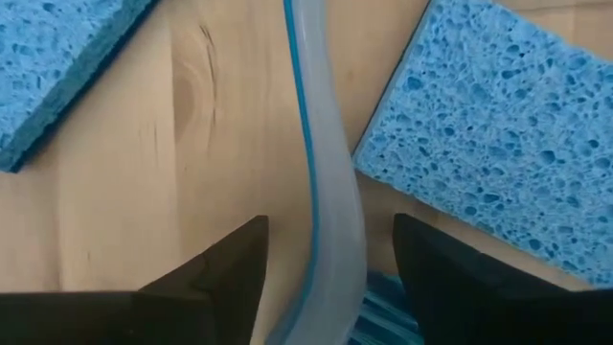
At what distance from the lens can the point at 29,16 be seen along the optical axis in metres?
0.093

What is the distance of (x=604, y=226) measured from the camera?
3.80 inches

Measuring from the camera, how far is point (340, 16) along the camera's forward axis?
106 mm

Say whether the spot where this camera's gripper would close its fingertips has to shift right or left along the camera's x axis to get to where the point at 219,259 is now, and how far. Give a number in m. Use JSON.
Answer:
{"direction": "left", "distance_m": 0.030}

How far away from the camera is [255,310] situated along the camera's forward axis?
0.087 metres

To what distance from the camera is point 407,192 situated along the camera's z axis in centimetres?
9.7

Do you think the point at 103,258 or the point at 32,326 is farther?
the point at 103,258

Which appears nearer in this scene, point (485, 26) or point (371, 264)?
point (485, 26)

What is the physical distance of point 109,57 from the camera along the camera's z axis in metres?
0.105

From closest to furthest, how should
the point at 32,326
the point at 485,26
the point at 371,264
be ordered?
the point at 32,326 < the point at 485,26 < the point at 371,264

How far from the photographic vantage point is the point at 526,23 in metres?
0.092

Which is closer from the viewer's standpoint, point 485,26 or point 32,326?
point 32,326

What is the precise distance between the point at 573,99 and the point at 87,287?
0.177 m

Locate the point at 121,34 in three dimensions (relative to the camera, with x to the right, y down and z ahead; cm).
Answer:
(-6.0, -4.6, 10.0)

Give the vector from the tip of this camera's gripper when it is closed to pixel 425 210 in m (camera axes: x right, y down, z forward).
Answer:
(0.033, -0.006, 0.001)

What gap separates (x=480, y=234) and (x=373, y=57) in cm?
7.3

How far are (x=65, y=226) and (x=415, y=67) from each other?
133 mm

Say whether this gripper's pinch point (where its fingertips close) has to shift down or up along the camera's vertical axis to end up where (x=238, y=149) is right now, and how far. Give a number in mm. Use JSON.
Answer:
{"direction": "up", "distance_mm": 27}

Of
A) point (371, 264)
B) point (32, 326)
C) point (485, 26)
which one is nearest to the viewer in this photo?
point (32, 326)

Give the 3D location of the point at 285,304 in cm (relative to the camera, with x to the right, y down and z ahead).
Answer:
(-0.7, 4.8, 11.4)

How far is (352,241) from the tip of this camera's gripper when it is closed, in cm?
0.8

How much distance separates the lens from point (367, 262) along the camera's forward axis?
0.112 metres

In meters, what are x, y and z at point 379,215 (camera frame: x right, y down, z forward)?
(0.027, 0.014, 0.110)

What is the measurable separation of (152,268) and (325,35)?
0.104 meters

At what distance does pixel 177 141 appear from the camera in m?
0.110

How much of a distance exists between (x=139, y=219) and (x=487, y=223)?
11.9 centimetres

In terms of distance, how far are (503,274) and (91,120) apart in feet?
0.434
